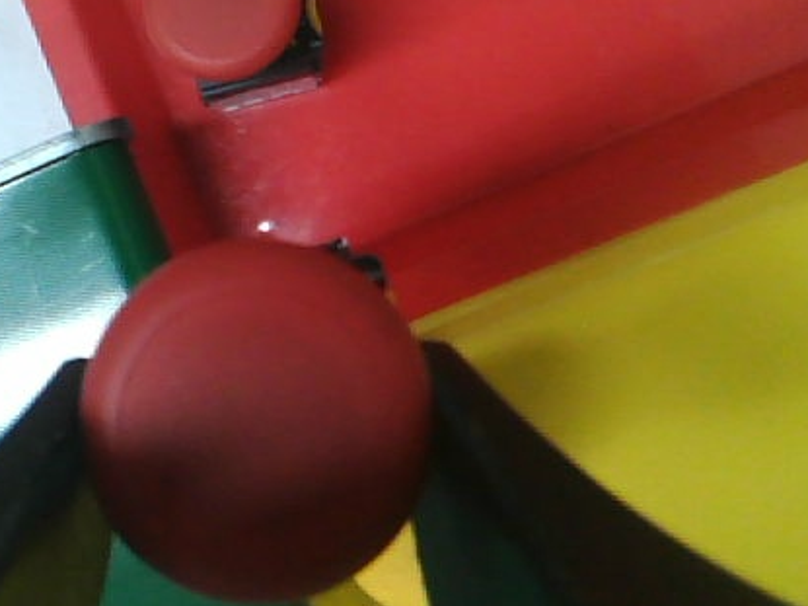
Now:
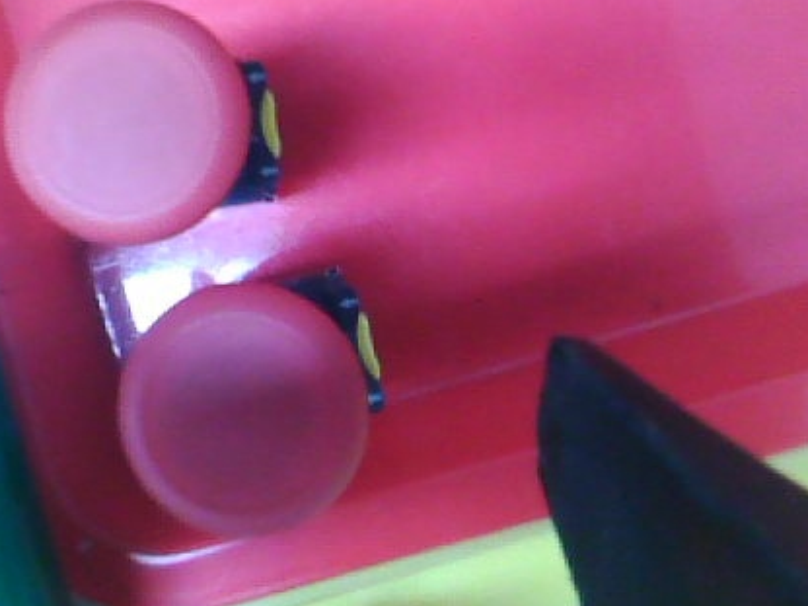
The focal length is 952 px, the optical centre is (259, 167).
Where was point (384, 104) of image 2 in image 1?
[394, 6]
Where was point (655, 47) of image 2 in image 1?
out of view
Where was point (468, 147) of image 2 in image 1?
[459, 30]
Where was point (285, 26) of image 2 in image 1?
out of view
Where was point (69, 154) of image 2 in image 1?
[187, 23]
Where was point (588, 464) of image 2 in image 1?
on the gripper
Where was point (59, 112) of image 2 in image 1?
out of view
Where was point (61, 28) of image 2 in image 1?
out of view
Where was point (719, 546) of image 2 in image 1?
on the gripper
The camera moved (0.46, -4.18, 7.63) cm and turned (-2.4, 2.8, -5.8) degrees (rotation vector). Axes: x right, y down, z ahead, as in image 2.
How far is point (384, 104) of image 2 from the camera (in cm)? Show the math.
Same point in image 1: (394, 6)
Lens distortion: small
Without the rotation = (394, 6) rotated by (2.4, -2.8, 5.8) degrees = (365, -22)
Disparity in y = -22 - 104 = -126 px
Pixels from centre = -22 - 167 = -189 px
Depth = (focal length * move down - pixels from centre * move ahead) / disparity = (952 * (-4.18) - (-189) * 7.63) / (-126) = (-3979.36 - (-1442.07)) / (-126) = -2537.29 / (-126) = 20.1 cm
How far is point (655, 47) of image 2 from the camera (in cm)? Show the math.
Same point in image 1: out of view, so can't triangulate
Depth: about 20.2 cm
